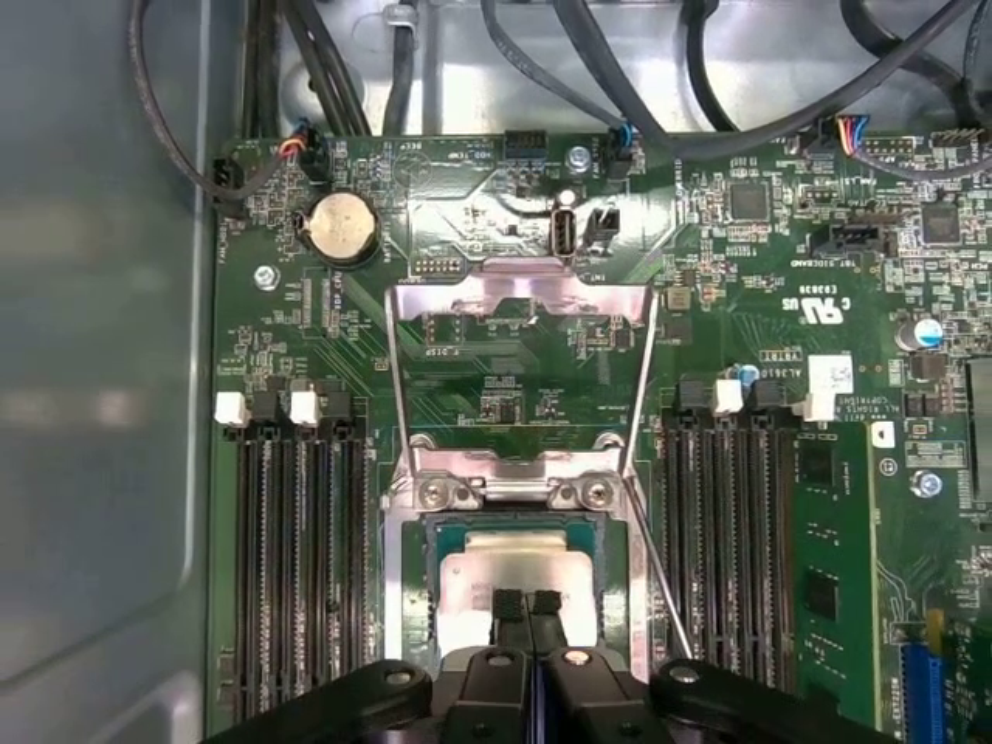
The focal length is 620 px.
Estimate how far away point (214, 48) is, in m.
0.19
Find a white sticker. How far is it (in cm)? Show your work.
Pixel: (831, 371)
Edges: (809, 374), (851, 374)
Size in the image = 851 − 809 = 42 px
Actual size ≈ 1.3 cm
Distance = focal length × actual size / size in the image = 620 × 1.3 / 42 = 19.2 cm
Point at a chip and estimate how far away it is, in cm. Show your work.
Pixel: (941, 220)
Edges: (940, 202), (940, 244)
Size in the image = 244 − 202 = 42 px
Actual size ≈ 1.3 cm
Distance = focal length × actual size / size in the image = 620 × 1.3 / 42 = 19.2 cm
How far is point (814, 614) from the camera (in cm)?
16.1
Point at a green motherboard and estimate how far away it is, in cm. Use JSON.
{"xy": [760, 326], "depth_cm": 18.3}
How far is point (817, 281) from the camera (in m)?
0.18
